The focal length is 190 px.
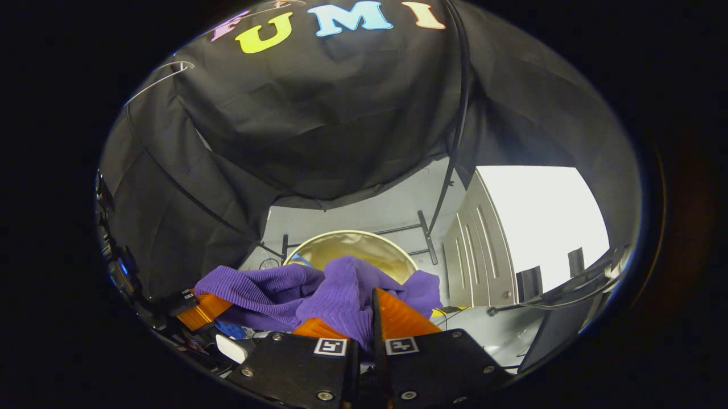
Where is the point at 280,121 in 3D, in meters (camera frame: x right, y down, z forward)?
(-0.412, -0.476, 0.720)

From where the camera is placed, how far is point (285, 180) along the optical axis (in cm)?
99.8

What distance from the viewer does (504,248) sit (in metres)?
0.283

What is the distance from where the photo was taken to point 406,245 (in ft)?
2.864

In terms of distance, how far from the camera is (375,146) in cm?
90.6

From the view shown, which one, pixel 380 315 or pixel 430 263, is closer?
pixel 380 315

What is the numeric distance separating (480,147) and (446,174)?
0.690m

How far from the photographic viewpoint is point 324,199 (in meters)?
1.120

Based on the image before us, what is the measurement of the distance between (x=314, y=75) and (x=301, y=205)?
0.854 metres

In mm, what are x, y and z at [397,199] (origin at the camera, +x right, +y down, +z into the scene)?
(184, -58, 1025)

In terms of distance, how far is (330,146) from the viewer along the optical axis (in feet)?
2.876

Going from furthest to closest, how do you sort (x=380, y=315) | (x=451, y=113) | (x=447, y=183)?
(x=451, y=113), (x=447, y=183), (x=380, y=315)

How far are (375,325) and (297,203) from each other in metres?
1.119

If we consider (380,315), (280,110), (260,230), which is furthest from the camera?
(260,230)

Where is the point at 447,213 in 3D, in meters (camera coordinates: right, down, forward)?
(0.444, 0.029, 0.924)

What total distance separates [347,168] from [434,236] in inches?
24.68

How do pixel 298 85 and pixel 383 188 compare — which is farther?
pixel 383 188

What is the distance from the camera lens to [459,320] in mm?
619

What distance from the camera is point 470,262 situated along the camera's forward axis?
470mm

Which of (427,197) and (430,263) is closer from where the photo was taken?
(430,263)

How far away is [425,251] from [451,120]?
0.858 meters

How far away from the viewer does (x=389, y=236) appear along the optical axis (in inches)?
36.04

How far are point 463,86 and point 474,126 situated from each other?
81.2 cm
